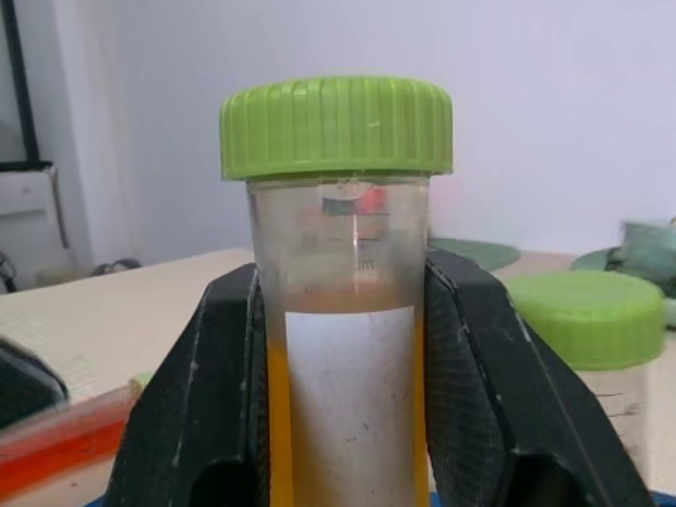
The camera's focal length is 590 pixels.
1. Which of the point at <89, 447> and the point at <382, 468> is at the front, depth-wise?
It's the point at <382, 468>.
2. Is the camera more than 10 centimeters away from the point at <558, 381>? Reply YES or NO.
NO
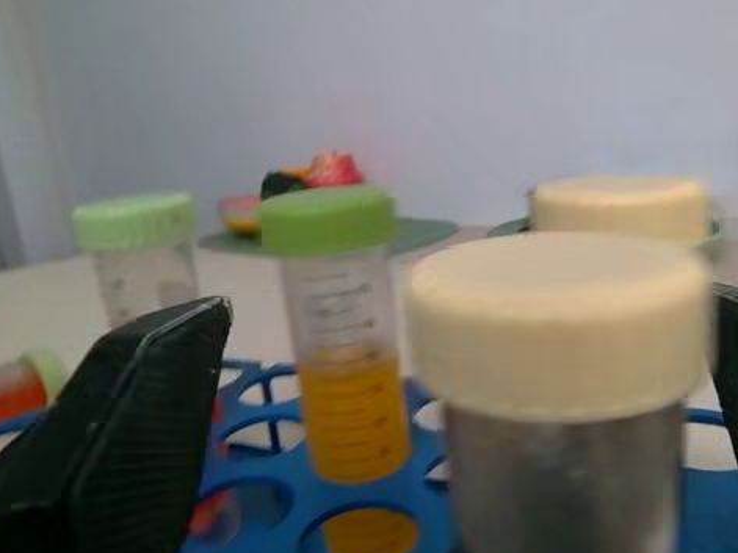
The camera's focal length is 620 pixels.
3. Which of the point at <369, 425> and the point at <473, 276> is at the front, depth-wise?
It's the point at <473, 276>.
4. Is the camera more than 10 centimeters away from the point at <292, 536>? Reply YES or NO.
YES
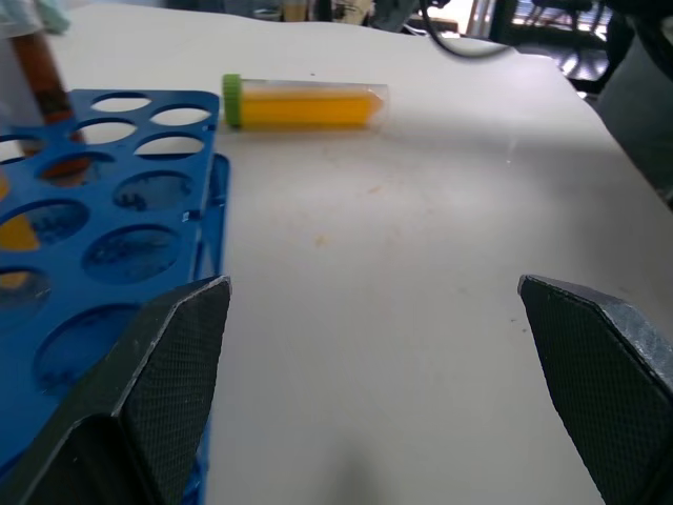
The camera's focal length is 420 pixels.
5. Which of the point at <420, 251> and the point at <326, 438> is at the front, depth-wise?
It's the point at <326, 438>.
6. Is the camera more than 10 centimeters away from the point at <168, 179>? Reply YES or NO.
YES
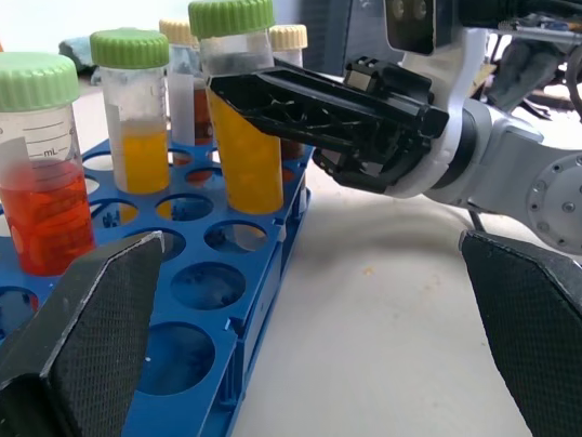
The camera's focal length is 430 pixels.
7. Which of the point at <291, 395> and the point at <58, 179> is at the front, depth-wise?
It's the point at <58, 179>.
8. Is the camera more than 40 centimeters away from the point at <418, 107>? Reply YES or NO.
NO
